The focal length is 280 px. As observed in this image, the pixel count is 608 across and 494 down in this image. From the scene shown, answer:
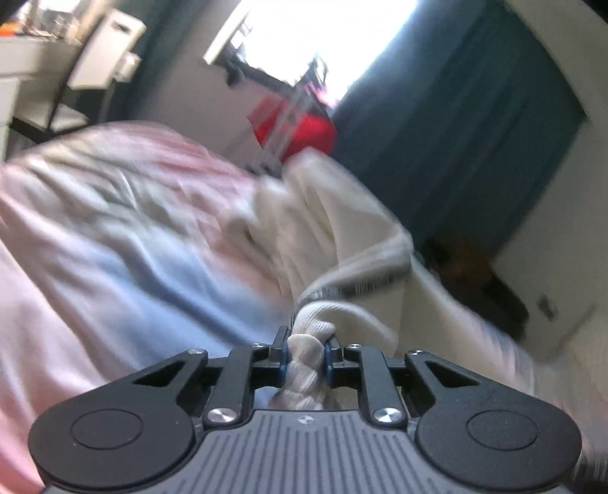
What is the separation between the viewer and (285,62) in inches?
61.71

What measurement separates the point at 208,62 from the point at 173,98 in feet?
1.166

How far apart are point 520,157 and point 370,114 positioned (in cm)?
118.6

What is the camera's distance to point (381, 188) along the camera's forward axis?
1.723 meters

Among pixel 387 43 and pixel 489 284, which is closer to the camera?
pixel 387 43

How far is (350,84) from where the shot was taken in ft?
5.182

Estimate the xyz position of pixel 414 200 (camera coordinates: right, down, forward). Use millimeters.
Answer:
(692, -407, 1745)

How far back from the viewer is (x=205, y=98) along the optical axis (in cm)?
159.9

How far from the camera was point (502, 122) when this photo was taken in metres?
1.454

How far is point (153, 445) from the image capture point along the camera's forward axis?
0.043 m

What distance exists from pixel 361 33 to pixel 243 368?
215.1 centimetres

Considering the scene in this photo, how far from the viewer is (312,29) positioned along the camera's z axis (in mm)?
1465

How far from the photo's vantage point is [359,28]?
1.438m

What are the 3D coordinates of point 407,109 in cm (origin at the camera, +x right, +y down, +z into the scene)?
(61.6, -95.8, 151.4)

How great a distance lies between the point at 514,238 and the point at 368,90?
156.3cm

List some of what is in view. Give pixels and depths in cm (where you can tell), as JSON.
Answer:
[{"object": "chair", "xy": [57, 95]}, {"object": "metal stand", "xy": [279, 132], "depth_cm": 113.9}, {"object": "cream sweatshirt", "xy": [342, 228]}]
